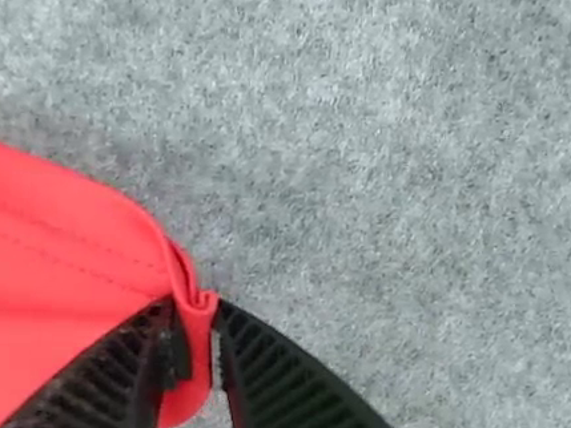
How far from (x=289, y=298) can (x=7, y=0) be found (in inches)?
3.90

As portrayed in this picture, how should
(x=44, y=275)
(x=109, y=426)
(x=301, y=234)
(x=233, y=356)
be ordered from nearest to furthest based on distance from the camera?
(x=109, y=426) → (x=233, y=356) → (x=44, y=275) → (x=301, y=234)

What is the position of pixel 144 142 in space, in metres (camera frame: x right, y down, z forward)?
(-0.034, -0.017, 0.145)

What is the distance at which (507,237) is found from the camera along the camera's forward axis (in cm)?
18.0

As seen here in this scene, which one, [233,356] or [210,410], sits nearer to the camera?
[233,356]

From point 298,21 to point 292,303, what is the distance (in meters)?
0.07

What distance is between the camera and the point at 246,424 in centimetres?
9.4

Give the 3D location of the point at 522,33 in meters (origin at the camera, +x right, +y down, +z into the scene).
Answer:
(0.063, -0.048, 0.169)

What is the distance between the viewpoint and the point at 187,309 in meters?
0.13

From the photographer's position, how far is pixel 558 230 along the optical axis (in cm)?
18.5

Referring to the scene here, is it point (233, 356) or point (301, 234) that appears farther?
point (301, 234)

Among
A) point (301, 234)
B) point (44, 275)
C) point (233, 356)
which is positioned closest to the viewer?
point (233, 356)

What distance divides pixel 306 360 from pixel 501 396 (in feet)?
0.35

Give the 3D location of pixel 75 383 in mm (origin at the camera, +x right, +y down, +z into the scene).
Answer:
(-35, 29, 99)

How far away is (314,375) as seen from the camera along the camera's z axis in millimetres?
104

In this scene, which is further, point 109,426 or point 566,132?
point 566,132

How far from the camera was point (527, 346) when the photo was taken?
189mm

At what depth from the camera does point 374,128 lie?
16.1cm

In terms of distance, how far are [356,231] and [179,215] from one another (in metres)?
0.05

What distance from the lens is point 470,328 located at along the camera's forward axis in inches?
7.17

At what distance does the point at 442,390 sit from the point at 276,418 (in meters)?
0.10

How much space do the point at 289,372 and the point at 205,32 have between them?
0.271 feet

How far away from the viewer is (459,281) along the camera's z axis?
0.18m
